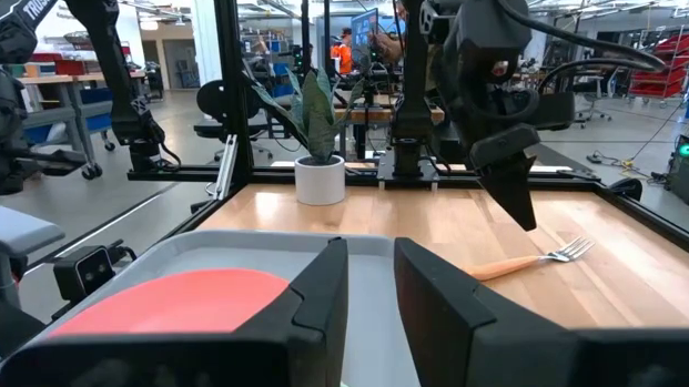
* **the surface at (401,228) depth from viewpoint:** 568 millimetres
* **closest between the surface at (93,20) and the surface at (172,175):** the surface at (93,20)
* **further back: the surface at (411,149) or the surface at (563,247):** the surface at (411,149)
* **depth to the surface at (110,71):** 689 millimetres
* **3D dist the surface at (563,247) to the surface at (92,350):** 573 millimetres
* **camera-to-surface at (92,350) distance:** 33 millimetres
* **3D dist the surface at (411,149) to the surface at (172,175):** 544 millimetres
